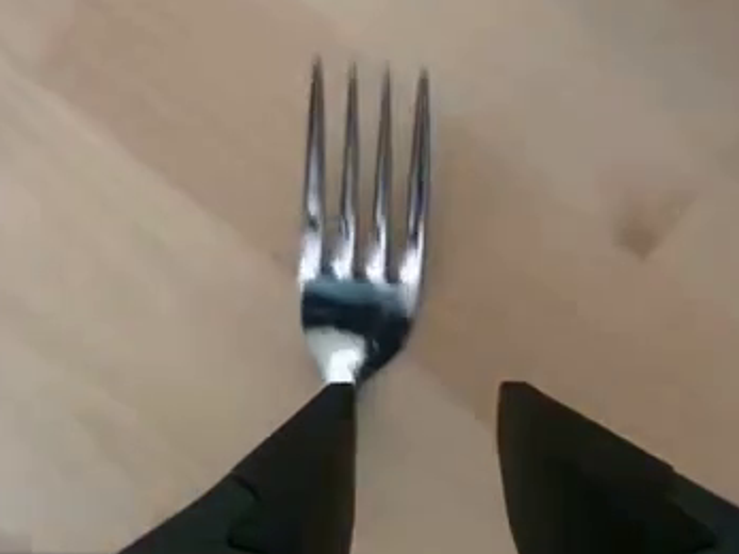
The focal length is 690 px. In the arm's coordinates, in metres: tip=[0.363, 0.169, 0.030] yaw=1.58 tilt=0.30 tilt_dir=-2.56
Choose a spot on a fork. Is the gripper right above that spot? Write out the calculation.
Fork: at (360, 292)
Spot straight below the gripper: (448, 360)
Error right in the image ≈ -0.018 m
Error up in the image ≈ 0.014 m
Image right, in the arm's axes = (cos(yaw), sin(yaw)) = (cos(1.58), sin(1.58)) = (-0.009, 1.000)
Image up, in the arm's axes = (-sin(yaw), cos(yaw)) = (-1.000, -0.009)
Move = error right × image right + error up × image up = -0.018 × (-0.009, 1.000) + 0.014 × (-1.000, -0.009) = (-0.014, -0.018) m
Goal = tip + move = (0.363, 0.169) + (-0.014, -0.018) = (0.349, 0.151) m
Distance to move = √((-0.014)² + (-0.018)²) = 0.023 m
Lined up (within 0.02 m)? 0.023 ≥ 0.02, so no
